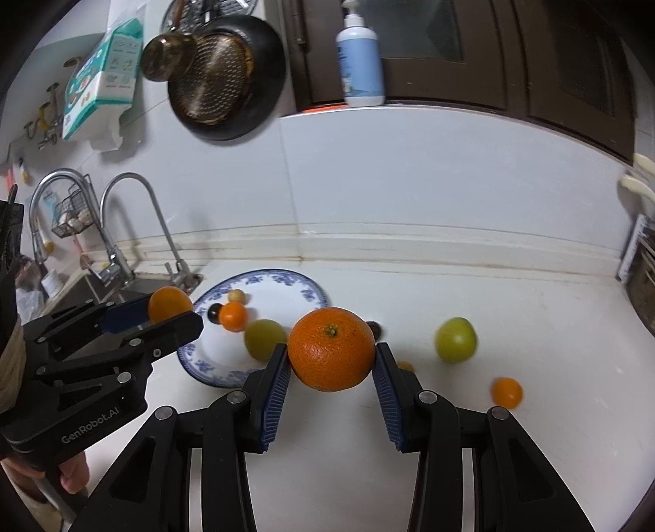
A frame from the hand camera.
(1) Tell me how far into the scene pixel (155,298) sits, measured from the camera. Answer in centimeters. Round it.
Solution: Roughly 15 centimeters from the viewpoint.
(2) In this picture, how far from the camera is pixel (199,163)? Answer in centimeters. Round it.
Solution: The depth is 39 centimeters.
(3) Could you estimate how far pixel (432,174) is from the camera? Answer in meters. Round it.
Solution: I'd say 0.33 meters.
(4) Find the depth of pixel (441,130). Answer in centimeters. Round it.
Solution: Depth: 28 centimeters.
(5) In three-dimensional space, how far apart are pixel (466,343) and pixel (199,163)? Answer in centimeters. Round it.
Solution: Somewhere around 50 centimeters.
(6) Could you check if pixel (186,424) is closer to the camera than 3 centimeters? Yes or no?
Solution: no
